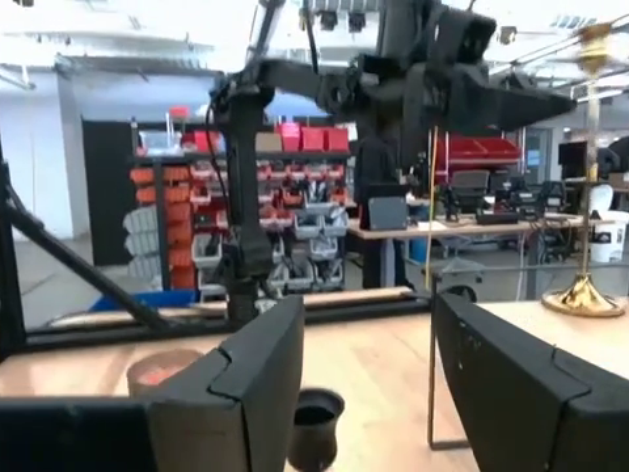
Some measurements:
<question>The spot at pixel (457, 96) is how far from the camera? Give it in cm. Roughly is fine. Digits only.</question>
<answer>36</answer>
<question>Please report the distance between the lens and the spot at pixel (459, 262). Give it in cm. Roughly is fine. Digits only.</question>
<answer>432</answer>
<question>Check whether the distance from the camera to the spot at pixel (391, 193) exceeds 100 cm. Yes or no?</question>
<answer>yes</answer>
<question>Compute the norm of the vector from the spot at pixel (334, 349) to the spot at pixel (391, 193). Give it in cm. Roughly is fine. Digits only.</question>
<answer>182</answer>
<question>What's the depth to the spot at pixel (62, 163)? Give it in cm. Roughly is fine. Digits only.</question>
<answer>489</answer>
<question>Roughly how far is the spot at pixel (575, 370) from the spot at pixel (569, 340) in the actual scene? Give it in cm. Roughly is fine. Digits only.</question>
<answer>29</answer>
